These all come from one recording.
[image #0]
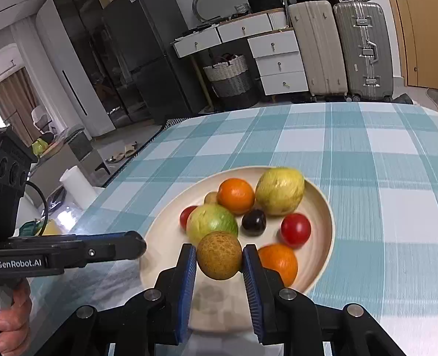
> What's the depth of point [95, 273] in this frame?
280 millimetres.
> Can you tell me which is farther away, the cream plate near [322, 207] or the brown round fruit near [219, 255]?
The cream plate.
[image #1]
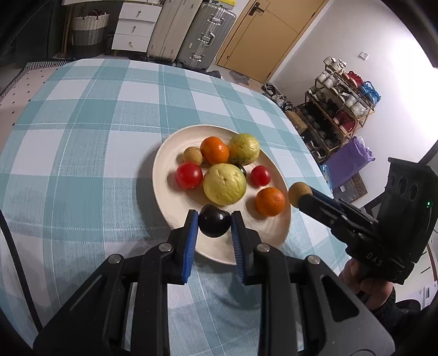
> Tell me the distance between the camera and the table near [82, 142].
190 millimetres.
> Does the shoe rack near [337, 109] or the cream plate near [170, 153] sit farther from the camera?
The shoe rack.
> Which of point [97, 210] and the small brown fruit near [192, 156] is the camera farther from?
The small brown fruit near [192, 156].
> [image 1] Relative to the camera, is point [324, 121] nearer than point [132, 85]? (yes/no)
No.
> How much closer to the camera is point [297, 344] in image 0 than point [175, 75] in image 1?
357 millimetres.
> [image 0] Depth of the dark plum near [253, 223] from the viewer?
230 millimetres.
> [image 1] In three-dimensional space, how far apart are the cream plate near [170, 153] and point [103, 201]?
115 millimetres.
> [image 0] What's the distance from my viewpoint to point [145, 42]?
1821 millimetres.
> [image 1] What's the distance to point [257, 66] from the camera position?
2250 millimetres.
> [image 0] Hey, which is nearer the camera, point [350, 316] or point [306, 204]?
Point [350, 316].
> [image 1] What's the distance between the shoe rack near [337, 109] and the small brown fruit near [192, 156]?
2007 millimetres.
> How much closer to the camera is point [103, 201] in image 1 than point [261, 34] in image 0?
1343 millimetres.
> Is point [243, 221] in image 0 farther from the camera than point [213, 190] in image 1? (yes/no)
Yes.
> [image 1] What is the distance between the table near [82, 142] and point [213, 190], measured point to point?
206 millimetres.
